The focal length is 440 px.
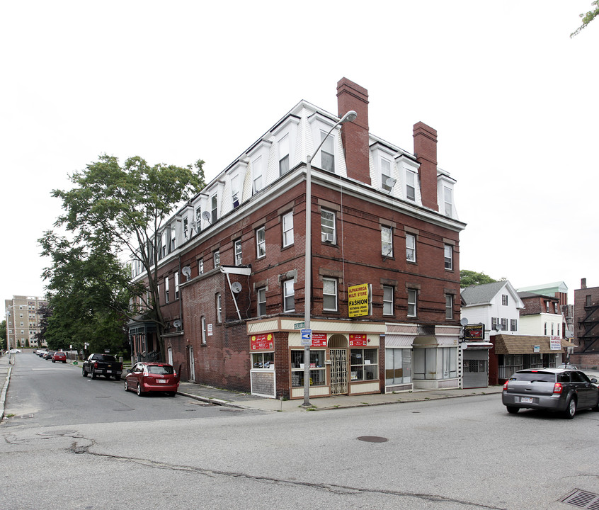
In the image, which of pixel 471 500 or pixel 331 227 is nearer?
pixel 471 500

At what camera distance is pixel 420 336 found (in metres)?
25.1

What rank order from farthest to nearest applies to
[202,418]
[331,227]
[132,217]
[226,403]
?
[132,217]
[331,227]
[226,403]
[202,418]

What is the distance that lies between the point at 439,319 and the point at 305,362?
13122 millimetres

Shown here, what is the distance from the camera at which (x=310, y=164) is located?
716 inches

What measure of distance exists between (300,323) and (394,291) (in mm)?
7979

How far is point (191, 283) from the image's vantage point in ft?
89.1

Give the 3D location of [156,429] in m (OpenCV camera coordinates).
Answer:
(-3.44, 4.21, 10.56)

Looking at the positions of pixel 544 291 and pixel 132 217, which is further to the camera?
pixel 544 291

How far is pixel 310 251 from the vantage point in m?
18.8

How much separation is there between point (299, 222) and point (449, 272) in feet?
41.5

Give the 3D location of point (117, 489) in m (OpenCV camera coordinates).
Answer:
(-2.44, 3.15, 5.87)

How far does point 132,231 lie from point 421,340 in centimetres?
2027

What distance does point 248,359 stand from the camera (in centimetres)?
2092

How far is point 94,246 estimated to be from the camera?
29453 millimetres

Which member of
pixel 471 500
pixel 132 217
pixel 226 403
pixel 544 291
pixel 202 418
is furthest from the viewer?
pixel 544 291

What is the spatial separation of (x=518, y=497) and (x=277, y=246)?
1677 cm

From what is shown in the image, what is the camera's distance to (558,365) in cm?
4328

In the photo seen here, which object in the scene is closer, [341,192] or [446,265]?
[341,192]

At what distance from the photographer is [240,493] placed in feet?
19.0

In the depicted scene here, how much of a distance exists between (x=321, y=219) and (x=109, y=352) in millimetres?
35961

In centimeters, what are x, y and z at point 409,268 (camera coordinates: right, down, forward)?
(630, 75, 2503)

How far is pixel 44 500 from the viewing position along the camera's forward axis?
5.46 meters
